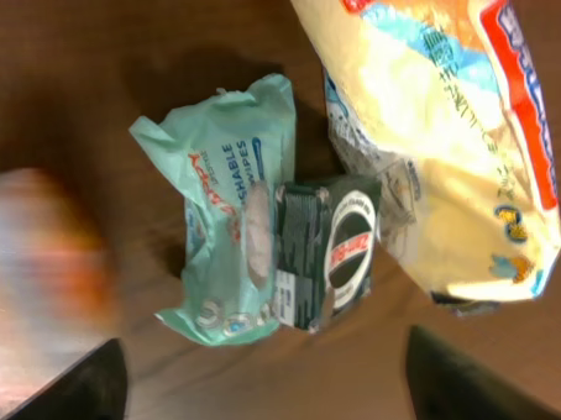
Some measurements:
From the camera, which is not to the right of the other, the small packet at (326,210) or the teal packet at (219,147)?
Options: the small packet | the teal packet
the teal packet

The teal packet at (219,147) is not as close as the small packet at (326,210) to which side edge of the photo, left or right?
Options: right | left
right

